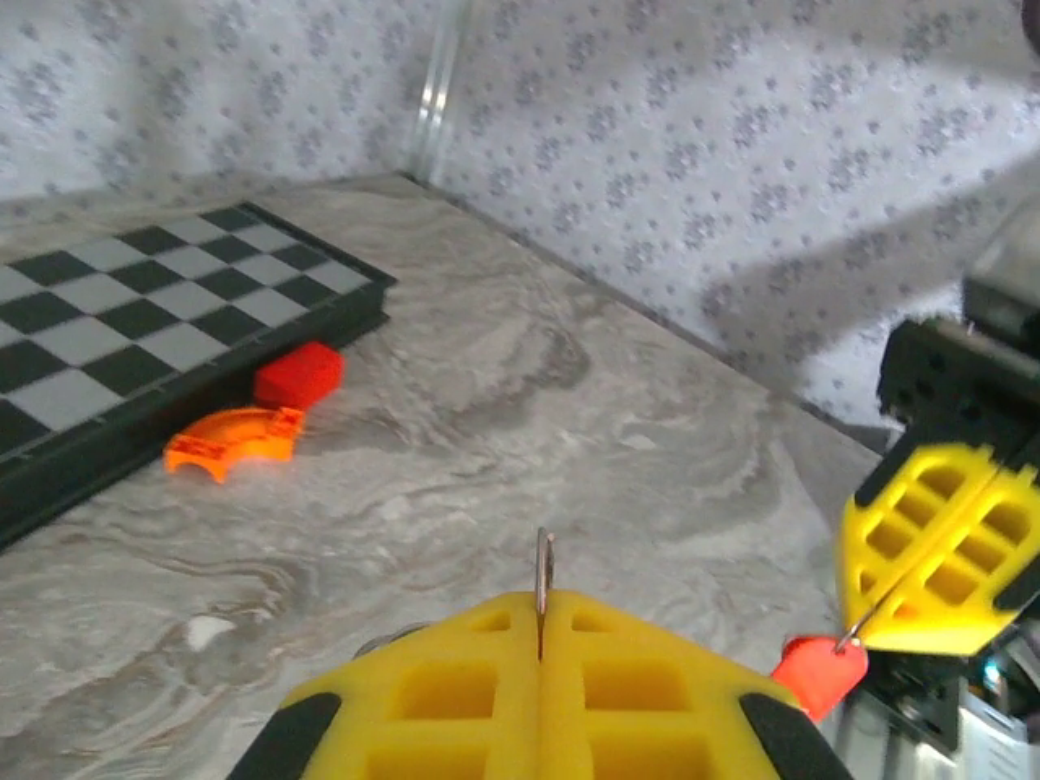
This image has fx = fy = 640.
width of the red block in scene: 41 mm
measured distance the red block at (x=301, y=377) to the tiny red key at (x=821, y=673): 369 mm
depth at the tiny red key: 196 mm
the red block span: 67 mm
